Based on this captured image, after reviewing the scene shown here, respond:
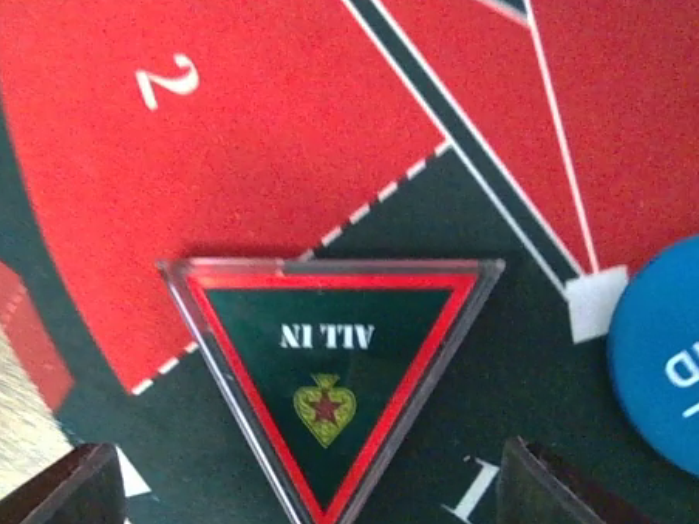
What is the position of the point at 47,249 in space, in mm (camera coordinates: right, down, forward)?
(-70, -3, 134)

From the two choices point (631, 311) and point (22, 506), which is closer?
point (22, 506)

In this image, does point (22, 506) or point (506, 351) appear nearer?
point (22, 506)

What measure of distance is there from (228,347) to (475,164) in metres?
0.065

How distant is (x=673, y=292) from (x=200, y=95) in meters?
0.107

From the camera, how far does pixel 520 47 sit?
13.0 centimetres

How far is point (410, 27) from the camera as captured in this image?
0.434 ft

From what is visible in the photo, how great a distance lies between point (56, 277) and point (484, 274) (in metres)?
0.095

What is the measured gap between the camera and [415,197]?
0.129 metres

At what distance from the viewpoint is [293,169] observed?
0.431 ft

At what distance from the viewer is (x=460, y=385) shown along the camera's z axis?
0.413ft

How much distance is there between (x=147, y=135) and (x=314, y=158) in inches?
1.53

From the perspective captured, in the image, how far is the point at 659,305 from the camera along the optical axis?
0.122m

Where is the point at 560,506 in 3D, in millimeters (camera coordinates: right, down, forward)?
(25, 29, 75)

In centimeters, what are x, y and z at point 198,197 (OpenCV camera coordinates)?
(-3.4, -1.5, 13.2)

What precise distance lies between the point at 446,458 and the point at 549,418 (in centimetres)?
2.2

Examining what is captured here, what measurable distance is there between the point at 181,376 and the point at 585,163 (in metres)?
0.096

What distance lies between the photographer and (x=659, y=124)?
127 millimetres

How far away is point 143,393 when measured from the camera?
0.426ft

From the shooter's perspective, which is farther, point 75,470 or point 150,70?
point 150,70

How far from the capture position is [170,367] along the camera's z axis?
5.11 inches
